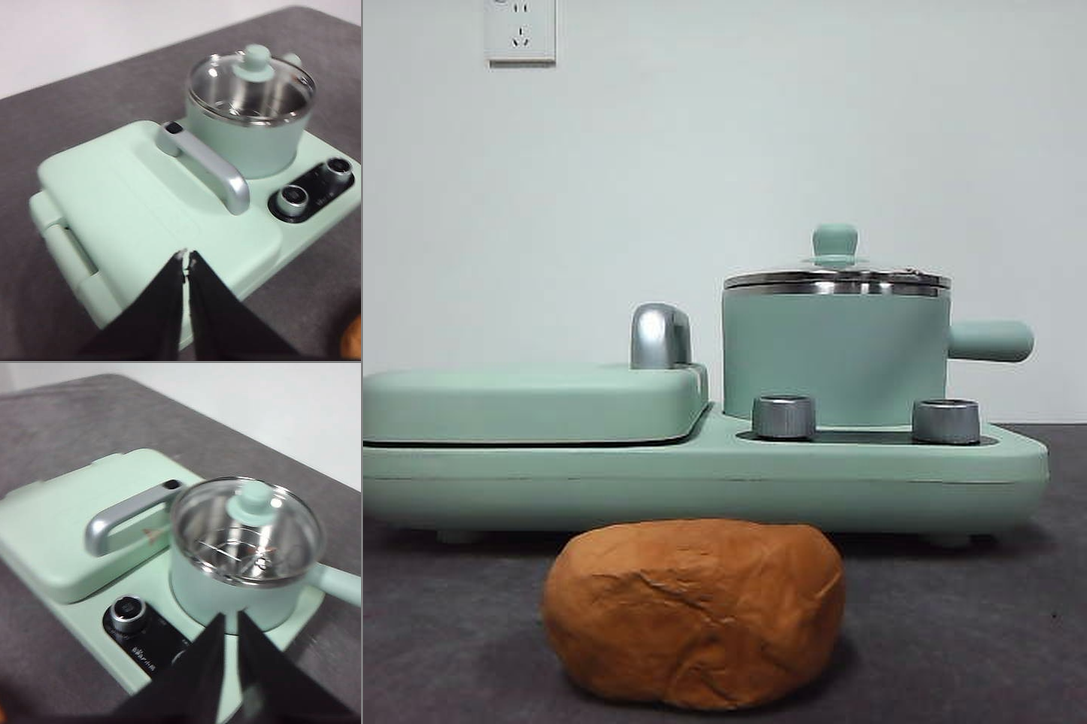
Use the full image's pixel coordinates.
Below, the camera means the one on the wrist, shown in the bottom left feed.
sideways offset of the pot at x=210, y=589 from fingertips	Left by 0.019 meters.
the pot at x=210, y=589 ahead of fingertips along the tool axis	0.171 meters.
